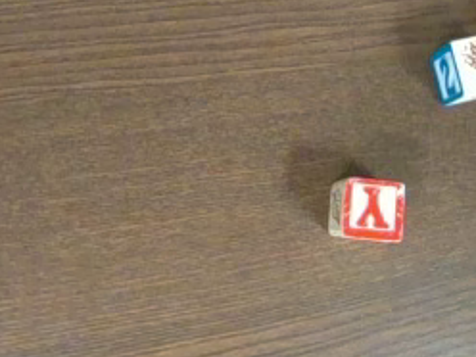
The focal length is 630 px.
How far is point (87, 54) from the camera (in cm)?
34.1
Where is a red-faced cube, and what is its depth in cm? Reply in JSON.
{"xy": [367, 198], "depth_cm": 31.2}
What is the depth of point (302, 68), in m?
0.35
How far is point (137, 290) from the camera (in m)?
0.33
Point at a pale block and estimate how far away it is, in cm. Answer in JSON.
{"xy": [475, 68], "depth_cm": 32.4}
